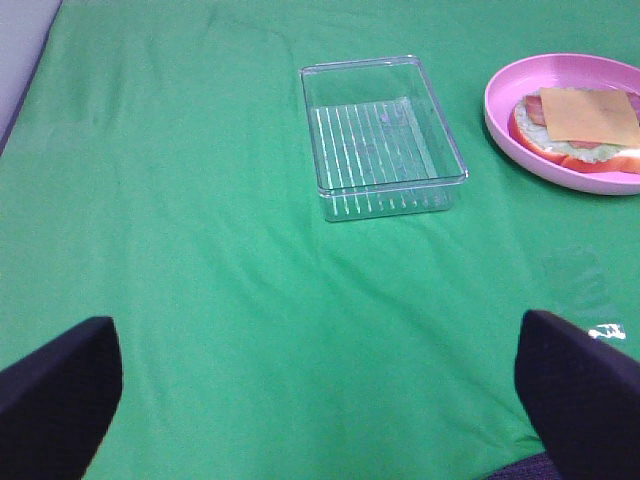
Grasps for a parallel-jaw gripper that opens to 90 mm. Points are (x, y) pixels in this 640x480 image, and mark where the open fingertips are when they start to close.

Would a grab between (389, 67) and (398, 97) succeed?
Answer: Yes

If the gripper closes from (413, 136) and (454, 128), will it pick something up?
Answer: Yes

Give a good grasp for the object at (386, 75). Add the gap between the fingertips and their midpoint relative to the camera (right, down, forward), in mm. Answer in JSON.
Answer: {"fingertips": [[408, 131], [456, 125]], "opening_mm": 51, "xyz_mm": [118, -93, 513]}

